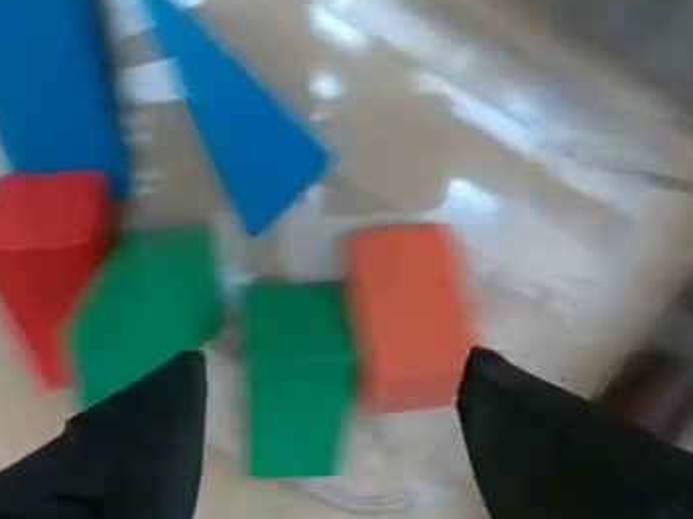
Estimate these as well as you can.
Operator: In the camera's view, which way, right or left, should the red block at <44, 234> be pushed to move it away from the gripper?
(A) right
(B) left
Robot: B
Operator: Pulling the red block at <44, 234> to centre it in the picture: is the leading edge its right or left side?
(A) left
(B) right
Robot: B
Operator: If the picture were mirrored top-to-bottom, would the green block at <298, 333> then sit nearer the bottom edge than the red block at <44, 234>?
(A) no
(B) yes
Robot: A
